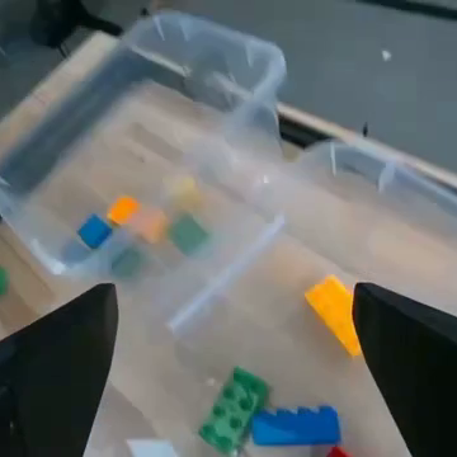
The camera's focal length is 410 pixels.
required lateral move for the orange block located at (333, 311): right
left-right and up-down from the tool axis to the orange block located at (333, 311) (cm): right 10.3, down 13.5
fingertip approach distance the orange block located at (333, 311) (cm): 21.1
